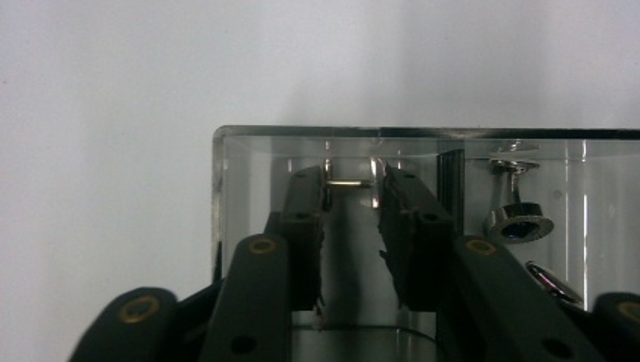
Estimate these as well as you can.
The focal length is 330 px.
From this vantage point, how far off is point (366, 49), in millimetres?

114 millimetres.

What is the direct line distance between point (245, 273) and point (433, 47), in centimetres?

10 centimetres.

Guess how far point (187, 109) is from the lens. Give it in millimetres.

114 millimetres.

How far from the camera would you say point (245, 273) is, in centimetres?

6 centimetres.

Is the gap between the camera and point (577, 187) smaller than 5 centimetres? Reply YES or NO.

NO.

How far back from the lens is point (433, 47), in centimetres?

11 centimetres.

